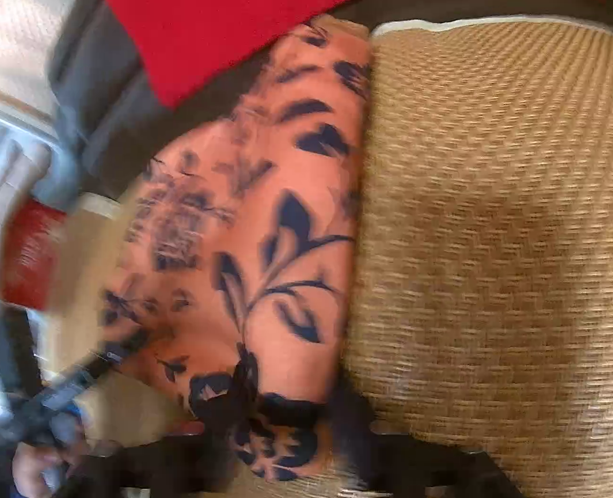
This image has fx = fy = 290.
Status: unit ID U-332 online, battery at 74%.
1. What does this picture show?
An orange cloth with a dark leaf and flower pattern lies on a tan woven surface, with a red cloth, other blurry items and dark gripper parts around the edges.
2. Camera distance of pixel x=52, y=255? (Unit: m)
~0.562 metres
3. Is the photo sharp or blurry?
It is rather blurry, especially toward the left side and the bottom edge.
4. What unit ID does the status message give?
The unit ID is U-332.
